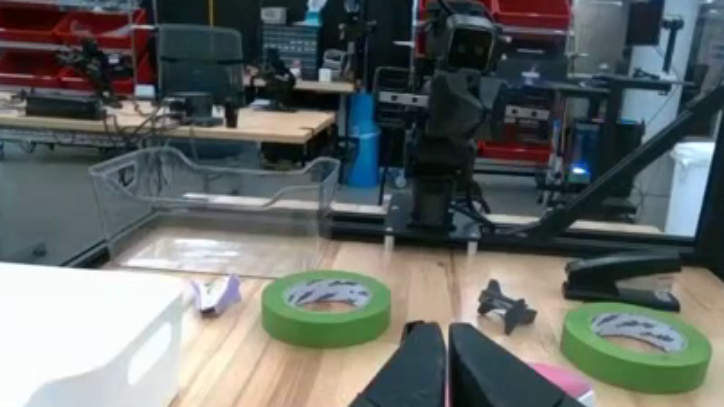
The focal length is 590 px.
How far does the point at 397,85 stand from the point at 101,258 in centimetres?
37.4

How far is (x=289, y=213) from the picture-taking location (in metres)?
0.661

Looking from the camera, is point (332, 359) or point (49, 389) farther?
point (332, 359)

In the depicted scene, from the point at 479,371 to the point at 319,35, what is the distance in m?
4.958

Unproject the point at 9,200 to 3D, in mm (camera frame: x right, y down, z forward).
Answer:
(-2196, -9, 3766)

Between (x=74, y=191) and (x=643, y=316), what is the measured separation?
4159 millimetres

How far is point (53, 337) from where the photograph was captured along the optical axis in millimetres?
436

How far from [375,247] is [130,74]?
2.603m

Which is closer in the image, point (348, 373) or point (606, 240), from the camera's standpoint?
point (348, 373)

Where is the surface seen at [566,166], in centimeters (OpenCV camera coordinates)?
(152.0, -27.2, 427.9)

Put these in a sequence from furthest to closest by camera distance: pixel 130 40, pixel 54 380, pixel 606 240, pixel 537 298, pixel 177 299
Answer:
pixel 130 40 > pixel 606 240 > pixel 537 298 > pixel 177 299 > pixel 54 380

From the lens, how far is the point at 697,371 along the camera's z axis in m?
0.440

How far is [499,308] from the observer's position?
22.02 inches

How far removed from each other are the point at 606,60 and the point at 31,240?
13.242 ft

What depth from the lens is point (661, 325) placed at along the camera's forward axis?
0.509 m

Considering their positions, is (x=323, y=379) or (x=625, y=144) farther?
(x=625, y=144)

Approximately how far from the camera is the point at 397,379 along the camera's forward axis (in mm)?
79

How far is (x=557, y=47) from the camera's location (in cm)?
446.1

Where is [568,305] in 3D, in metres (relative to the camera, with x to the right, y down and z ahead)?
(0.217, 0.107, 0.595)

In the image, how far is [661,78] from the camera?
3.836 meters

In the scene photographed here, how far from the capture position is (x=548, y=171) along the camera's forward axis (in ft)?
14.616

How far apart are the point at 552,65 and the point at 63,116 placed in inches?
137.02

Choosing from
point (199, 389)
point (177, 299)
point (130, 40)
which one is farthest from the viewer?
point (130, 40)
